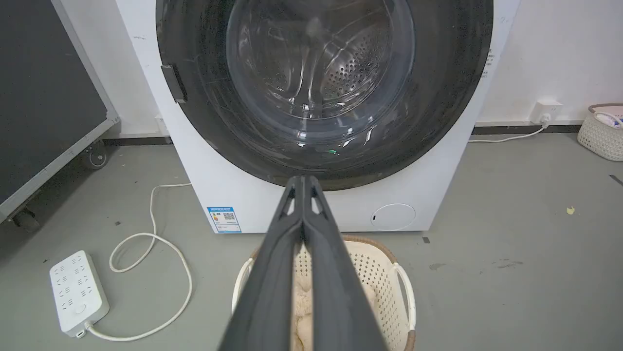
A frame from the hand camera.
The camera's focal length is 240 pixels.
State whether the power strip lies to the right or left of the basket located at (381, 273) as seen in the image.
Left
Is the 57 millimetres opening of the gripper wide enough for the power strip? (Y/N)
N
